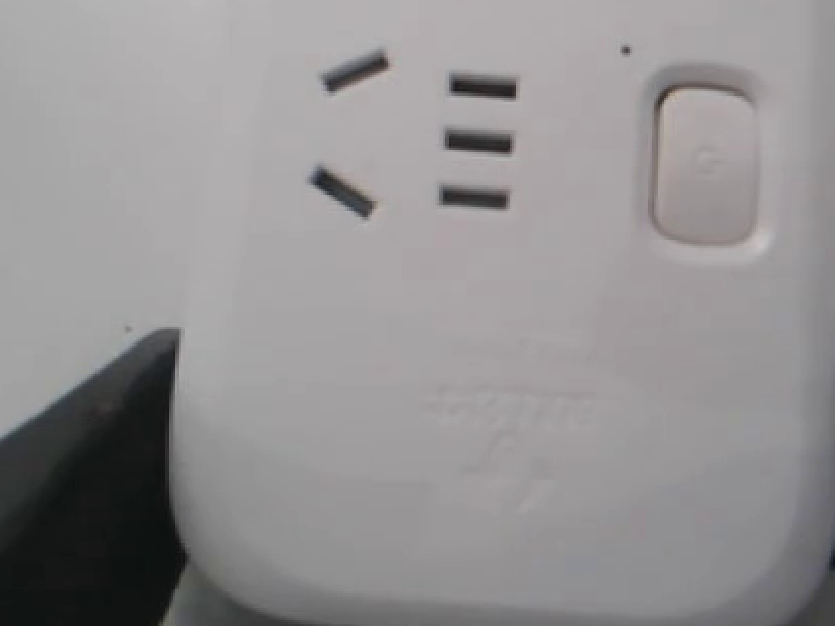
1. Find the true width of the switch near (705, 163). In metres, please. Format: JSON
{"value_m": 0.011}
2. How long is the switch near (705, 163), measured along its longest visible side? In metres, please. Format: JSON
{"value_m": 0.017}
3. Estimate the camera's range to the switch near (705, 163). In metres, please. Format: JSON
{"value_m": 0.109}
